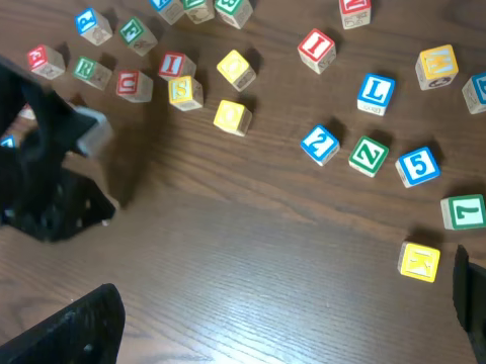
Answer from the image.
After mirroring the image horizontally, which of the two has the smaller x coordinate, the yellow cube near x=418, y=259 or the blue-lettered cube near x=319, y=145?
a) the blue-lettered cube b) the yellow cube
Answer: b) the yellow cube
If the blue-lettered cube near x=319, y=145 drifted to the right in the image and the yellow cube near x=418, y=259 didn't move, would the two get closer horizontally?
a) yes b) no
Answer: a) yes
